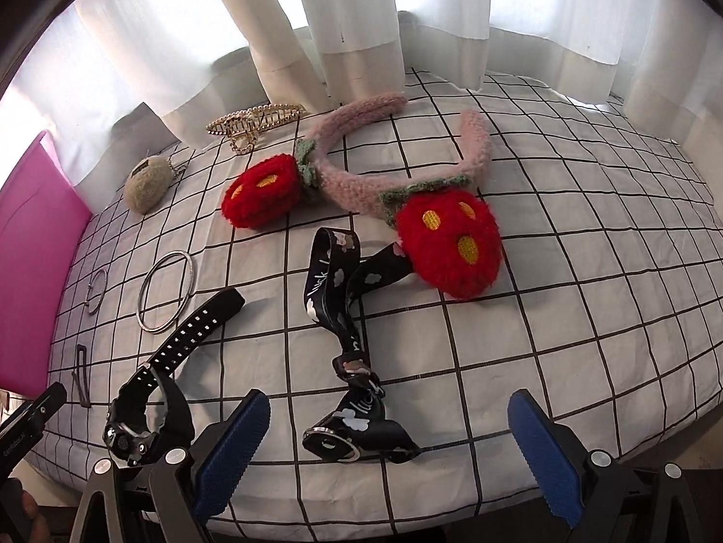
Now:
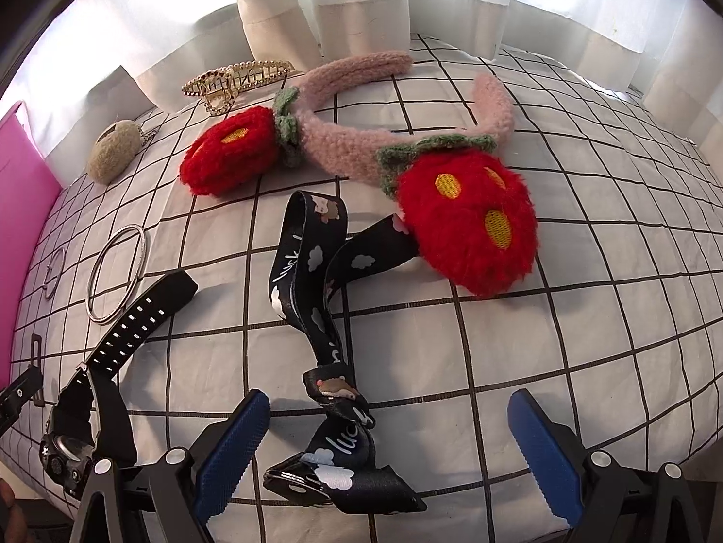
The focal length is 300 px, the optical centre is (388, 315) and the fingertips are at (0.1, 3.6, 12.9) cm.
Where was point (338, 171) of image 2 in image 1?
[351, 208]
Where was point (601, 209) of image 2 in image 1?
[569, 221]
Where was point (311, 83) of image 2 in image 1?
[323, 129]
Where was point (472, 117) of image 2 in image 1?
[458, 151]
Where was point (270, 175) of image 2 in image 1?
[296, 211]
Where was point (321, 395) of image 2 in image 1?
[345, 373]
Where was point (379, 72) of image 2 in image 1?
[379, 113]
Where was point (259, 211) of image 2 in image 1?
[290, 241]
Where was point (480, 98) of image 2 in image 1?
[465, 134]
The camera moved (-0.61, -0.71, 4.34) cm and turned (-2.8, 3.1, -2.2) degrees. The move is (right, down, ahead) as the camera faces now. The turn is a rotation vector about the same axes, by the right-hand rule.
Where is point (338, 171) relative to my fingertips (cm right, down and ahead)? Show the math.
In image 1: (351, 208)
Lens distortion: too large to triangulate
Depth by eye: about 13.6 cm
Right of the camera: about -2.5 cm
Down from the camera: about -7.2 cm
Offset = (right, down, depth) - fingertips = (-2.5, -7.2, 13.6) - (0.1, 3.6, 12.9) = (-2.6, -10.8, 0.7) cm
Would closing now pinch that exact spot? no
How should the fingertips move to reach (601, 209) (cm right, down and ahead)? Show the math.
In image 1: (569, 221)
Lens distortion: too large to triangulate
Depth by eye: about 13.8 cm
Right of the camera: about 12.7 cm
Down from the camera: about -6.3 cm
Offset = (right, down, depth) - fingertips = (12.7, -6.3, 13.8) - (0.1, 3.6, 12.9) = (12.6, -9.9, 0.9) cm
Would closing now pinch that exact spot? no
